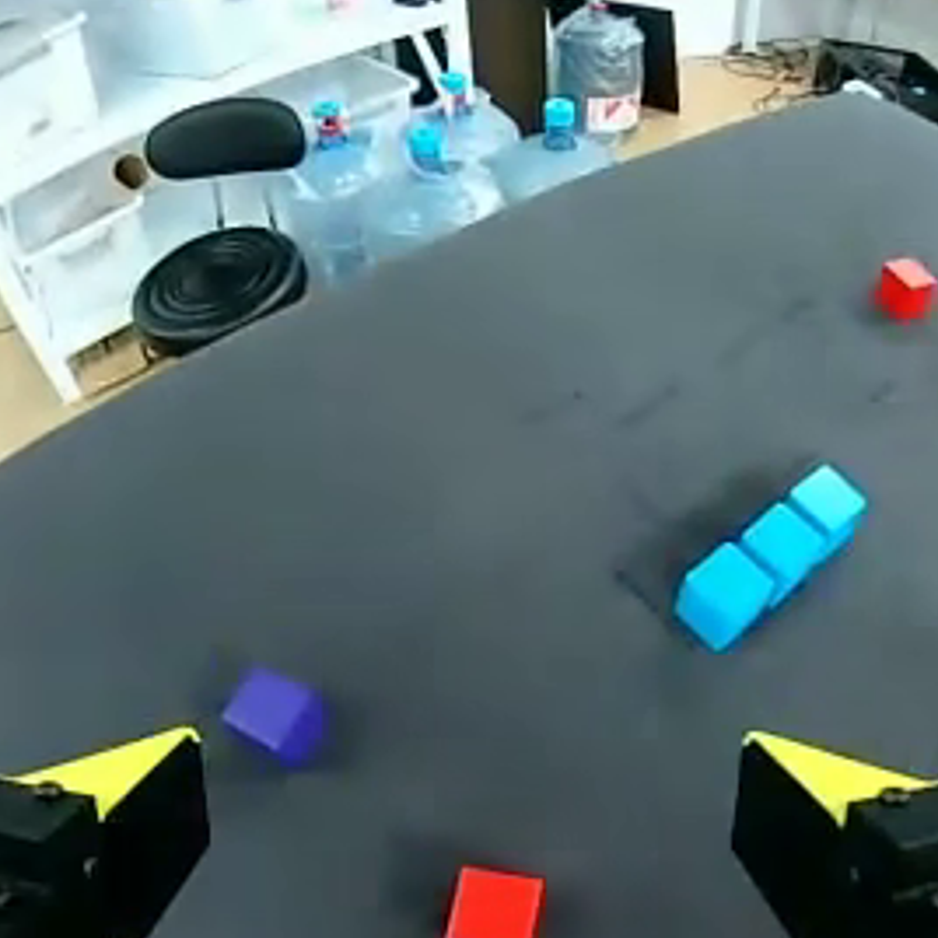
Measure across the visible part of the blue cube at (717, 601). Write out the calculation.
Real span: about 4.0 cm
Edges: (689, 630), (753, 565)
Apparent span = sqrt((753 - 689)^2 + (630 - 565)^2) = 91 px
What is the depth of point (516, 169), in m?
1.32
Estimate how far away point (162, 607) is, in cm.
34.3
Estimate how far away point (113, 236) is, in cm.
131.5
